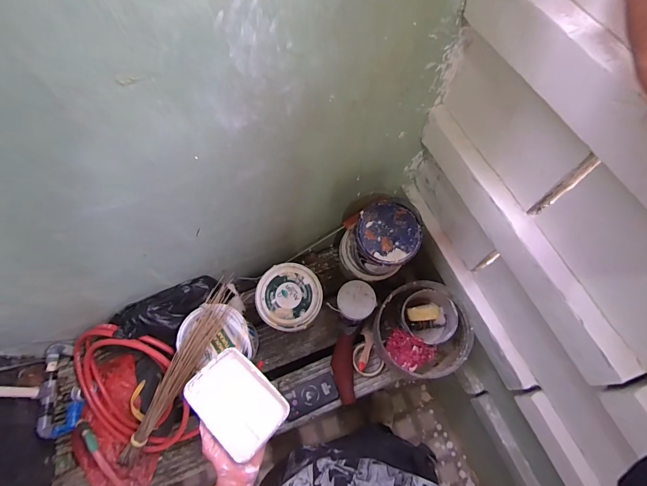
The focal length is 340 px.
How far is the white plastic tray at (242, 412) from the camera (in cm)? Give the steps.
Edges: (201, 368), (268, 440)
Real span: about 16.9 cm
Span in the image = sqrt((268 - 201)^2 + (440 - 368)^2) = 98 px
Depth = focal length * real span / span in the image = 340 * 16.9 / 98 = 58.6 cm
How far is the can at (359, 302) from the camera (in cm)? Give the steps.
Edges: (356, 280), (356, 325)
Real span: about 13.4 cm
Span in the image = 325 - 280 = 45 px
Depth = focal length * real span / span in the image = 340 * 13.4 / 45 = 101.2 cm
